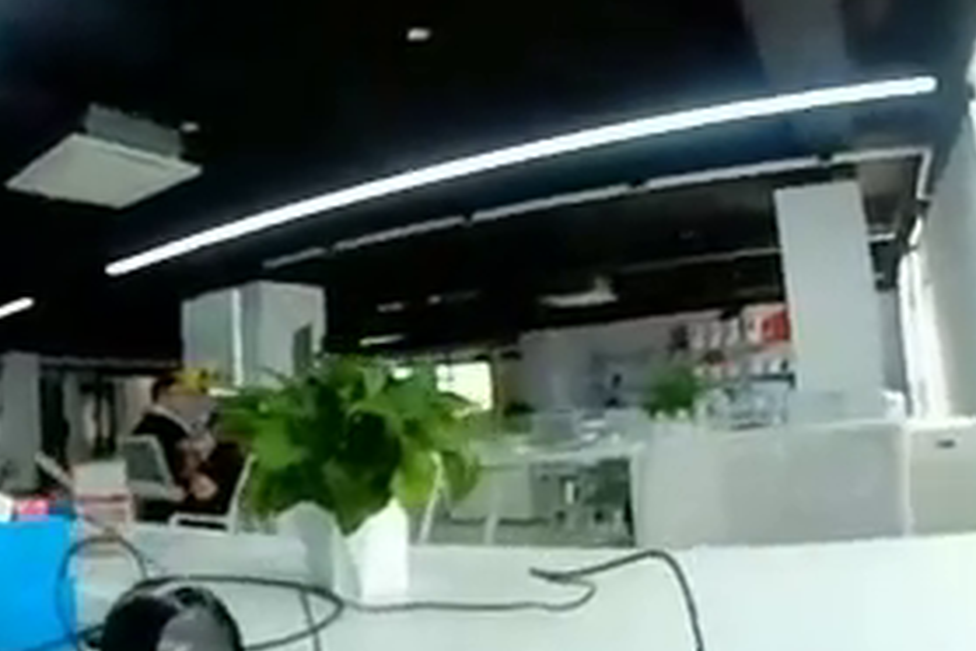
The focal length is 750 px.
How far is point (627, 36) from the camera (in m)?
3.291
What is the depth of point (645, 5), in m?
3.041
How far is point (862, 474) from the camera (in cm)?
104.6
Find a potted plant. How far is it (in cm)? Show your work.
Location: (355, 442)
Opposite edges: (246, 393), (422, 507)
Size in the image = √((422 - 246)² + (507 - 393)²) = 210 px
True size ≈ 26.1 cm
Depth = focal length × true size / size in the image = 750 × 26.1 / 210 = 93.2 cm
